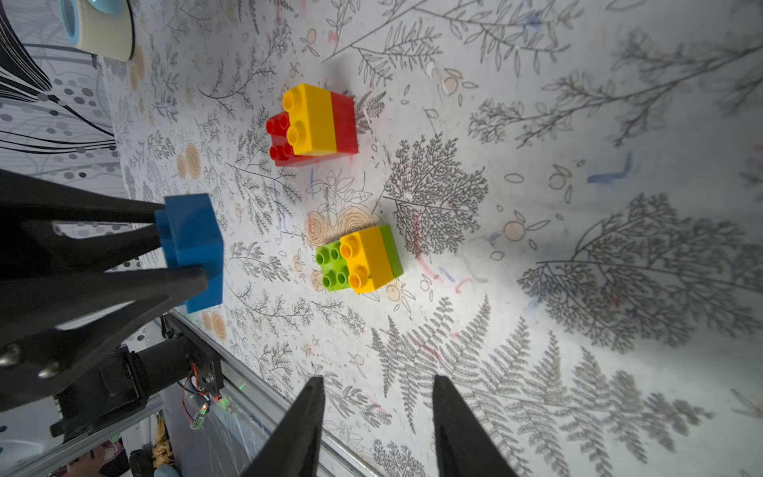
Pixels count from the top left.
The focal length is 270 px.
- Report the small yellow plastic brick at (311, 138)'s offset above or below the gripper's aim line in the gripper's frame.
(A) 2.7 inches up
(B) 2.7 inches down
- A
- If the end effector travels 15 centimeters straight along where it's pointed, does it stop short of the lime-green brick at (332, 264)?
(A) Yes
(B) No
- B
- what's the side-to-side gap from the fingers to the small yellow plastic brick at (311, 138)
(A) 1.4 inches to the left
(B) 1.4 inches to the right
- A
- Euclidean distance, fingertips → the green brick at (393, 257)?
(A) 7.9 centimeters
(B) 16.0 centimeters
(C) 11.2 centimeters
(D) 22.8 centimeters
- A
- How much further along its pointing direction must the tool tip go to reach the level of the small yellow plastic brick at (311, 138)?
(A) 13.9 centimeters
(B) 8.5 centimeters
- B
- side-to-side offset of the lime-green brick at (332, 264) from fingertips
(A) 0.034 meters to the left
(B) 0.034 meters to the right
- A
